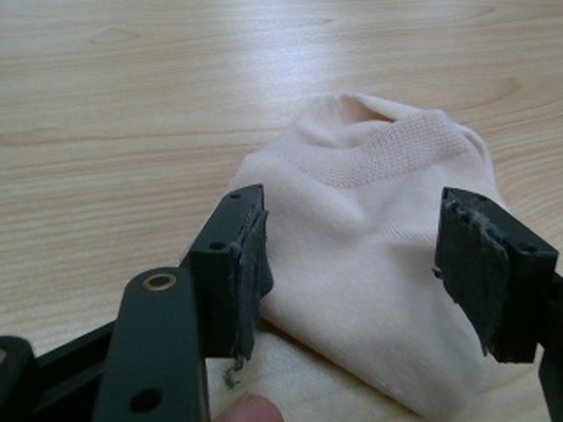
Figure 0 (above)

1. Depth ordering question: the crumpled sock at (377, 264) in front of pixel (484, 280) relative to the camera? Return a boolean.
False
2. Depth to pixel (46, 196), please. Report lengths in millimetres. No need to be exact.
128 mm
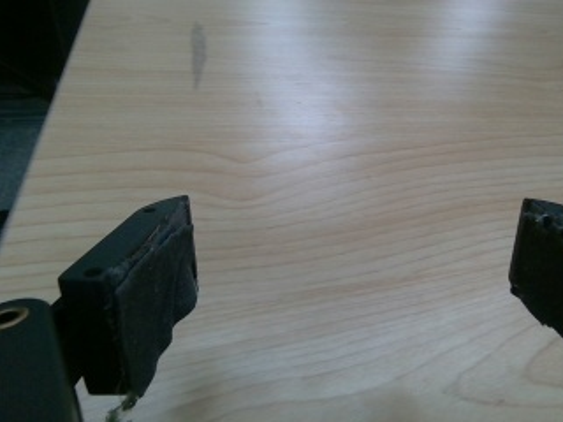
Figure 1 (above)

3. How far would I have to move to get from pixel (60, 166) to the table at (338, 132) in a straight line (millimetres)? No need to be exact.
132 mm
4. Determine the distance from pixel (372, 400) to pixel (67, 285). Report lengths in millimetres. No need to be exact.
92 mm
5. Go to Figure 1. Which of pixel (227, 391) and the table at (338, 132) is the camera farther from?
The table at (338, 132)
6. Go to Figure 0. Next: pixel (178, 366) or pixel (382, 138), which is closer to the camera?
Pixel (178, 366)
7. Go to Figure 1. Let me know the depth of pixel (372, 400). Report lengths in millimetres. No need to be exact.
114 mm
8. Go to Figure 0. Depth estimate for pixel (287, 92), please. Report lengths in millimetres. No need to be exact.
159 mm
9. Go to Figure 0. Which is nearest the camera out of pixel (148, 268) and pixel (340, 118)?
Pixel (148, 268)
